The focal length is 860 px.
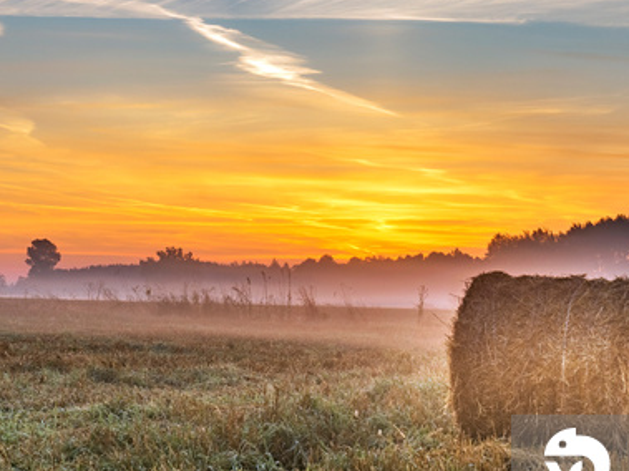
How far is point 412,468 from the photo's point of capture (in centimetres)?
717

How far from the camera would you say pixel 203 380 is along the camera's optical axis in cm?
1458

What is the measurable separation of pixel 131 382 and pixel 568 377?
697 centimetres

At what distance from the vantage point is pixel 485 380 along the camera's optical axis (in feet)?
34.2

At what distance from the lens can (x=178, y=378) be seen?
47.8 feet

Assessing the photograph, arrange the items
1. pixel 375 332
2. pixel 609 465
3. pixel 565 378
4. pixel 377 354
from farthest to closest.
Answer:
1. pixel 375 332
2. pixel 377 354
3. pixel 565 378
4. pixel 609 465

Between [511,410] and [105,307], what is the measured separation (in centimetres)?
3840

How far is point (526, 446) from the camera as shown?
9.58 metres

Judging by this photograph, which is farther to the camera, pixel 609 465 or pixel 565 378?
pixel 565 378

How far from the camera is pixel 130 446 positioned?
26.3ft

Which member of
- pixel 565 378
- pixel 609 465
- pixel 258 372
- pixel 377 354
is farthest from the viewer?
pixel 377 354

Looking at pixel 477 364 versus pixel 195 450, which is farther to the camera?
pixel 477 364

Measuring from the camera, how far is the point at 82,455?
26.4 feet

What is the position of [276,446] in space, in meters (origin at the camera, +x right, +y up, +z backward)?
(-0.38, -2.09, -8.59)

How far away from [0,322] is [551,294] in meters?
23.4

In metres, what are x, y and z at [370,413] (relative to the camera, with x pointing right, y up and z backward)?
(0.65, -2.10, -10.31)

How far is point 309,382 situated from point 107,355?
15.8 ft

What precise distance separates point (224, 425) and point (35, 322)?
23.1 meters

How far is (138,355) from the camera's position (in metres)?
17.7

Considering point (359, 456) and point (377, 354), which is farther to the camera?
point (377, 354)

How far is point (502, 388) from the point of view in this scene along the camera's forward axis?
1036 cm

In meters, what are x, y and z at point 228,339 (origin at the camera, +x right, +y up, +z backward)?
(-2.41, -2.89, -23.96)

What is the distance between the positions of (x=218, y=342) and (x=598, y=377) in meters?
13.5
